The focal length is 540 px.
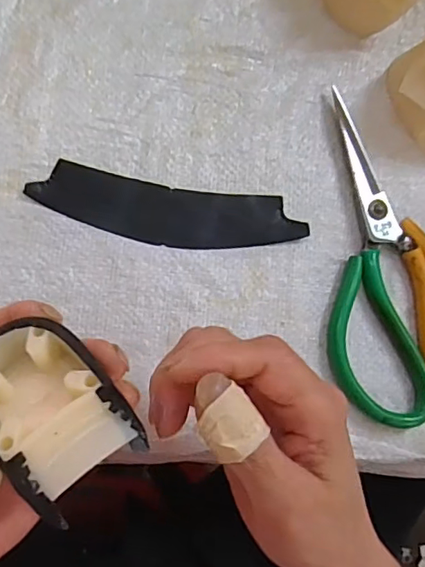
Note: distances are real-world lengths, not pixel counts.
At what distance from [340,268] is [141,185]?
126mm

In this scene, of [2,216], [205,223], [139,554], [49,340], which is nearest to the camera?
[49,340]

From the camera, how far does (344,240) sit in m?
0.33

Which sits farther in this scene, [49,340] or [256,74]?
[256,74]

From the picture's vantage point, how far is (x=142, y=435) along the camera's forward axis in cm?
18.0

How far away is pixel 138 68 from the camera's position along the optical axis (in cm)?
31.1

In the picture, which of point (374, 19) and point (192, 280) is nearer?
point (192, 280)

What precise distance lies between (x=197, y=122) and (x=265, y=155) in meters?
0.04

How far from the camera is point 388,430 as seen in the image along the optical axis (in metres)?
0.32

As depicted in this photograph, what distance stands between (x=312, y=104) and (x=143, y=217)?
4.93 inches

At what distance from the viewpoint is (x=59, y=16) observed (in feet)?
1.01

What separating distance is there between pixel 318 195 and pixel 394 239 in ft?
0.17

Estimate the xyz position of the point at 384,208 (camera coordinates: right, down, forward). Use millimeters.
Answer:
(98, -42, 328)

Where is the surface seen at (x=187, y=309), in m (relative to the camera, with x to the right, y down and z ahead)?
(-0.014, 0.015, 0.299)

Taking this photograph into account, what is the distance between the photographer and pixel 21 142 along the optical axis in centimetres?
28.6

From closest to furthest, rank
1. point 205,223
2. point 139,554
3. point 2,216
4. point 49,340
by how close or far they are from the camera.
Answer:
1. point 49,340
2. point 2,216
3. point 205,223
4. point 139,554

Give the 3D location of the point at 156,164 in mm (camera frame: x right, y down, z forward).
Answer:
(-33, -67, 309)

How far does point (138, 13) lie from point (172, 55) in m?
0.03

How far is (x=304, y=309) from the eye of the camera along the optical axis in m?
0.32

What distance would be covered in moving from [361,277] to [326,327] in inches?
1.43

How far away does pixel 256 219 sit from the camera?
318 millimetres

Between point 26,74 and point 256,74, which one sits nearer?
point 26,74

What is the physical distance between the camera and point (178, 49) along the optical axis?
1.047 ft
